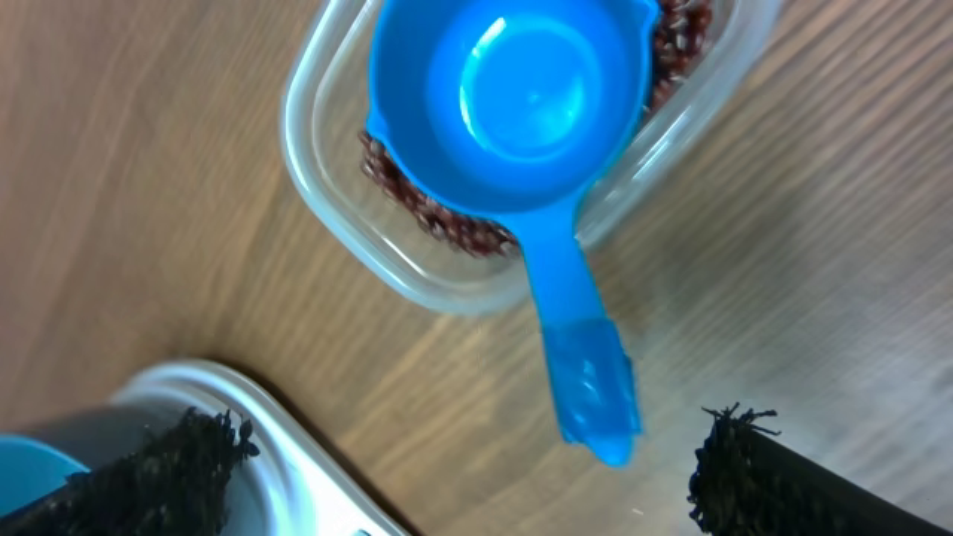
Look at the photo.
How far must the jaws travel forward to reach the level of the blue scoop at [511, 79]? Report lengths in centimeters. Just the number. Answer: 12.8
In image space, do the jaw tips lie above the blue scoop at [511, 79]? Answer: no
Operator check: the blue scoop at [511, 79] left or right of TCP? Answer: right
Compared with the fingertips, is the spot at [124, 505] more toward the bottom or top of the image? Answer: bottom
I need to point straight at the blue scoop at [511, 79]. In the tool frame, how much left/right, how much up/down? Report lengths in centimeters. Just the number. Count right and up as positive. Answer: (1.4, 5.9)
